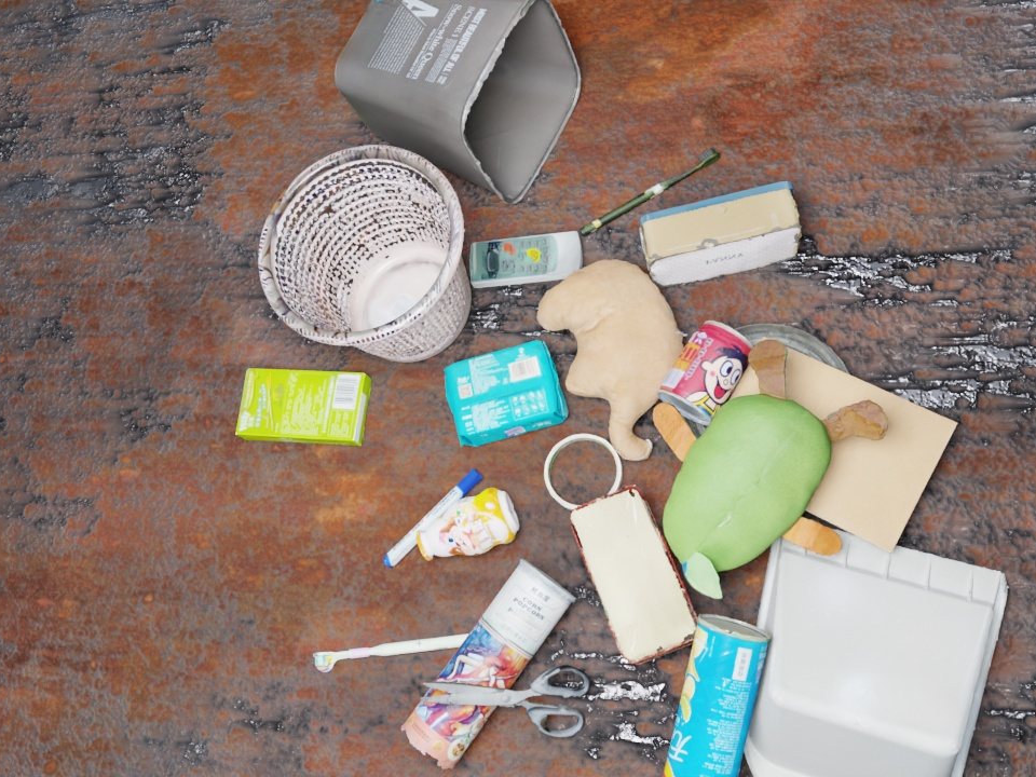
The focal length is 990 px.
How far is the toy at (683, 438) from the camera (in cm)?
97.3
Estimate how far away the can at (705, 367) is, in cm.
103.9
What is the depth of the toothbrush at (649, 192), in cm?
117.0
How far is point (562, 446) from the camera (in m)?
1.082
